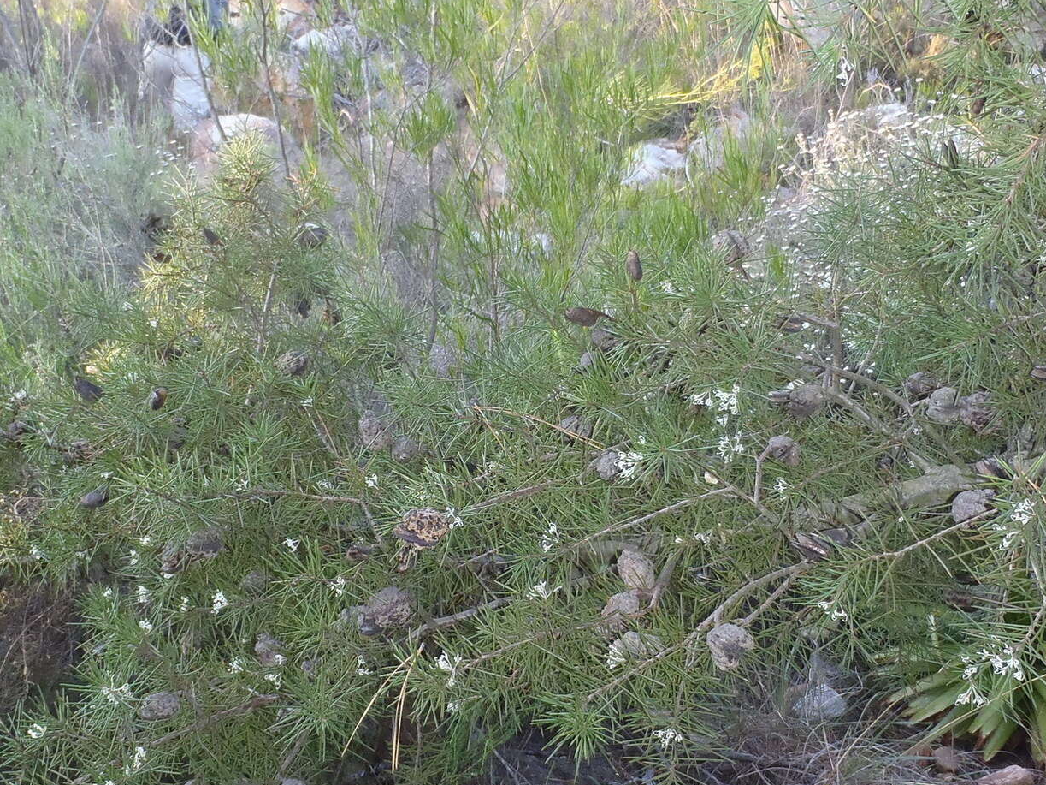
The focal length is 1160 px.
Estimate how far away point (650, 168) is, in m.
6.102
